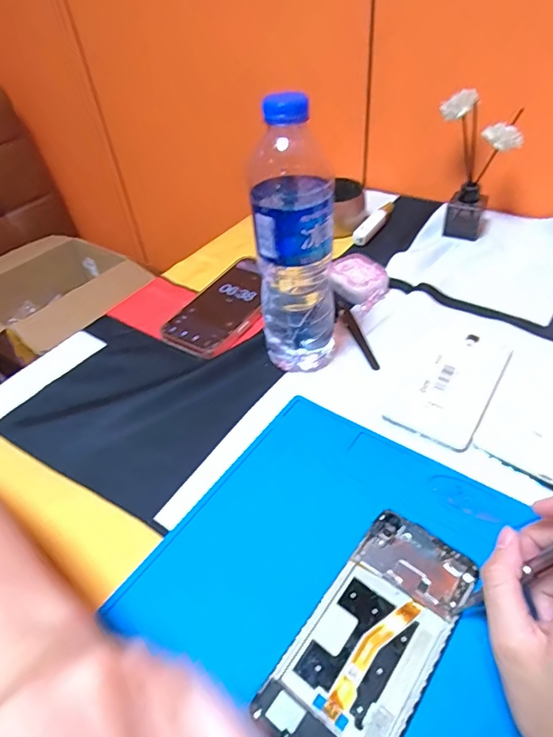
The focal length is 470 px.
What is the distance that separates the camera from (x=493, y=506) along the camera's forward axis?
0.33m

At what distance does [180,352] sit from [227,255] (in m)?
0.20

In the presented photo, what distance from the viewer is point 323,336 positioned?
43.1 cm

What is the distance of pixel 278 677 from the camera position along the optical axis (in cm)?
26.2

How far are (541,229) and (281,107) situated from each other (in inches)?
17.18

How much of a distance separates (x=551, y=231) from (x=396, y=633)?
522 mm

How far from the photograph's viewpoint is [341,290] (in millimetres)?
516

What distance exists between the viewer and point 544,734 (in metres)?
0.21

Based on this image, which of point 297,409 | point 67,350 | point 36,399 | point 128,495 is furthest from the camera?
point 67,350

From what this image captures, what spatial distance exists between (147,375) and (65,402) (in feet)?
0.26

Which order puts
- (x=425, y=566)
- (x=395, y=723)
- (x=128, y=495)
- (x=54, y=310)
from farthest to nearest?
1. (x=54, y=310)
2. (x=128, y=495)
3. (x=425, y=566)
4. (x=395, y=723)

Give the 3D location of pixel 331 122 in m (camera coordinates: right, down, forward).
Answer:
(0.077, -0.348, 0.659)

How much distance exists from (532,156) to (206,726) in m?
0.73

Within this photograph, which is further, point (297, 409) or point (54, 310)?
point (54, 310)

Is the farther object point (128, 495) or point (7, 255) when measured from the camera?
point (7, 255)

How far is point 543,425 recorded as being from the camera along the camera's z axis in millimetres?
371

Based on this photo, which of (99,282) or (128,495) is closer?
(128,495)

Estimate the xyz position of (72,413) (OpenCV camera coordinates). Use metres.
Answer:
(-0.186, 0.041, 0.426)

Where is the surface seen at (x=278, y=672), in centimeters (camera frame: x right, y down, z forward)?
(0.1, 17.2, 26.4)

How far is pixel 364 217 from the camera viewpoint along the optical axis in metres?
0.63

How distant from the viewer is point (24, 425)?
0.42 m

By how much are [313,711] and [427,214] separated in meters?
0.59

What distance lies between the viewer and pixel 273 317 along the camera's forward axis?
411 millimetres
